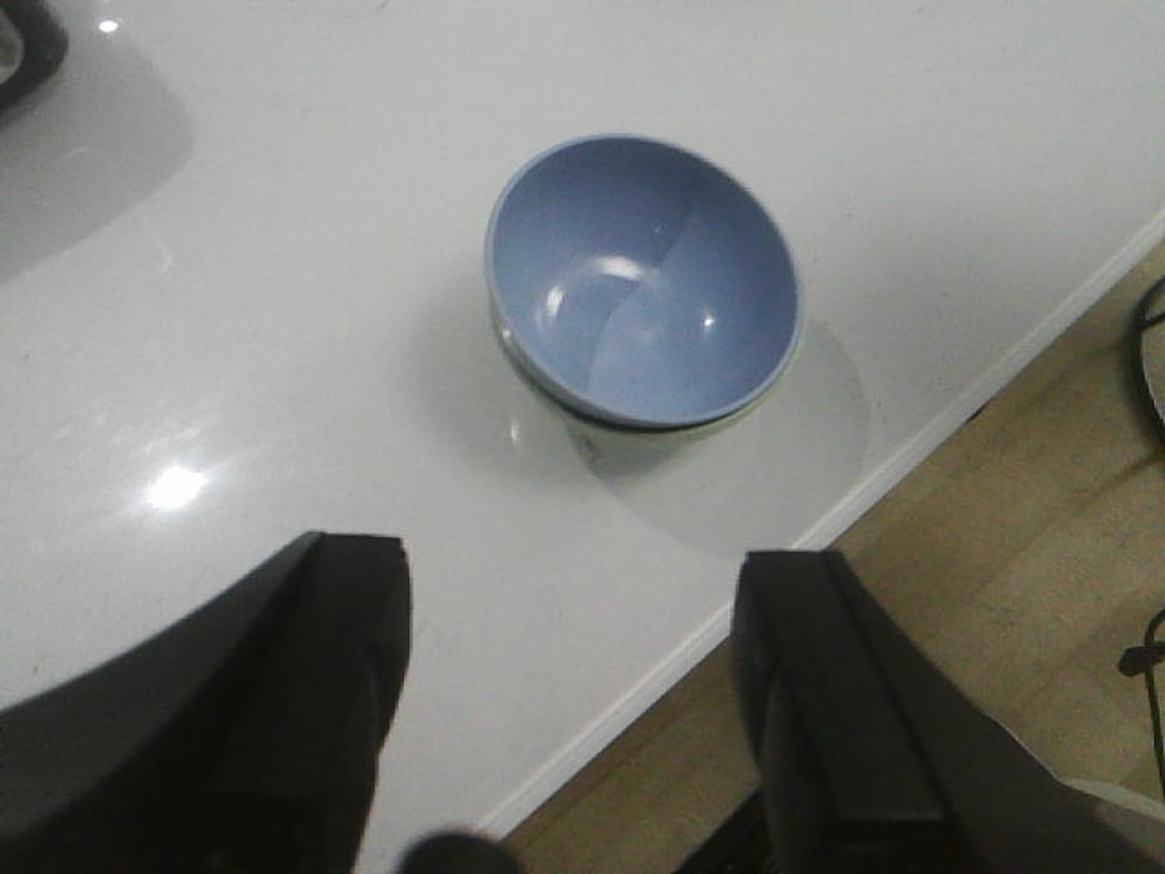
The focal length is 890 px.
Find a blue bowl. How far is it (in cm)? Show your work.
Location: (645, 299)
Opposite edges: (490, 283), (796, 283)
Apparent span = 796 - 490 = 306 px
Physical span: about 13.0 cm
Distance = focal length * physical span / apparent span = 890 * 13.0 / 306 = 37.8 cm
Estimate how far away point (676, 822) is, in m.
0.994
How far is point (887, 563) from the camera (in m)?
1.188
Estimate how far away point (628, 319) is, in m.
0.413
